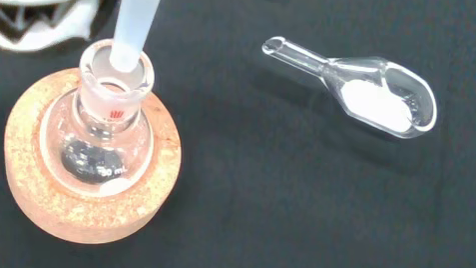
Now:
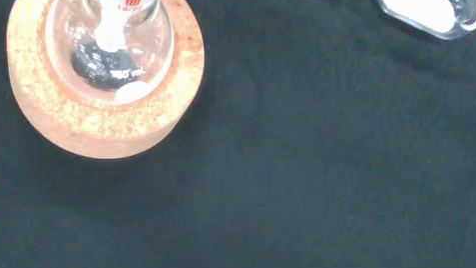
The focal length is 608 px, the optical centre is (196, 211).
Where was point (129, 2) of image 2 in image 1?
[113, 115]
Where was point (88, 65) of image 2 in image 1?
[76, 162]
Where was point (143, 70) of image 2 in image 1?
[124, 168]
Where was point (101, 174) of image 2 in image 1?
[85, 258]
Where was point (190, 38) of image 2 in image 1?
[168, 139]
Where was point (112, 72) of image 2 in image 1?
[97, 169]
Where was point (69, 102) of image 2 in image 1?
[58, 195]
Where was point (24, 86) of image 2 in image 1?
[18, 181]
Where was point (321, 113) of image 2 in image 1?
[290, 203]
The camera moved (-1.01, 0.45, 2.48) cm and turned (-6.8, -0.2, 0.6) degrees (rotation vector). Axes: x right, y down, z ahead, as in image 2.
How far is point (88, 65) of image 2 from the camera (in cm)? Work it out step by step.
Match in image 1: (76, 162)
Lens distortion: small
Without the rotation = (76, 162) rotated by (6.8, 0.2, -0.6) degrees = (75, 90)
Shift in y = 90 − 65 = 25 px
Pixels from centre = 90 − 211 = -121 px
Depth = (focal length × move down − pixels from centre × move ahead) ÷ shift = (608 × 0.45 − (-121) × 2.48) ÷ 25 = (273.6 − (-300.08)) ÷ 25 = 573.68 ÷ 25 = 22.9 cm
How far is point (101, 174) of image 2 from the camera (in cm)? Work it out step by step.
Match in image 1: (85, 258)
Lens distortion: small
Without the rotation = (85, 258) rotated by (6.8, 0.2, -0.6) degrees = (88, 187)
Shift in x = 88 − 101 = -13 px
Pixels from centre = 88 − 196 = -108 px
Depth = (focal length × move right − pixels from centre × move ahead) ÷ shift = (608 × (-1.01) − (-108) × 2.48) ÷ (-13) = (-614.08 − (-267.84)) ÷ (-13) = -346.24 ÷ (-13) = 26.6 cm
